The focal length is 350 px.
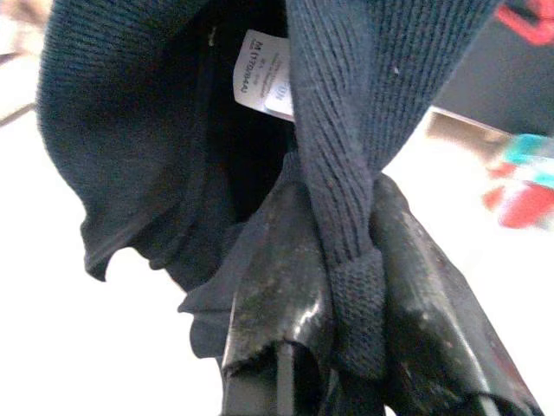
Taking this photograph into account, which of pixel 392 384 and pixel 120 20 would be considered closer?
pixel 392 384

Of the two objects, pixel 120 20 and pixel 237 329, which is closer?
pixel 237 329

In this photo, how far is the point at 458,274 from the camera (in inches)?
2.37

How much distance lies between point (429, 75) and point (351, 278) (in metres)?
0.04

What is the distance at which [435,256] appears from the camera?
60mm

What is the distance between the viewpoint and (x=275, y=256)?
0.06 m

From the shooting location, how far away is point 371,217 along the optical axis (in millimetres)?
67

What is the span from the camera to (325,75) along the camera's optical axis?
0.06 metres

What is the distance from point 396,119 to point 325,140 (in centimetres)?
1.9

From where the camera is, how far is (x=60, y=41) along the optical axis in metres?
0.08

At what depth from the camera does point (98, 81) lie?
8.8 cm

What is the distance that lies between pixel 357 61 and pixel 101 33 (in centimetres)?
5.7

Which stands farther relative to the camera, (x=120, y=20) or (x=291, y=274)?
(x=120, y=20)

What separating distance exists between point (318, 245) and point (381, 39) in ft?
0.14

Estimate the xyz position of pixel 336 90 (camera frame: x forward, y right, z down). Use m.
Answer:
(0.062, 0.010, -0.020)

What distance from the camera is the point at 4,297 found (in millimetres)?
779

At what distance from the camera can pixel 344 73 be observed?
0.06m

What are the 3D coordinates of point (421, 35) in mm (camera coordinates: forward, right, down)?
(65, 27, -32)

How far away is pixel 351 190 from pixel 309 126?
0.01 meters

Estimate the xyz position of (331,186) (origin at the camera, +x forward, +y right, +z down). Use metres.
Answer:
(0.061, 0.009, -0.003)
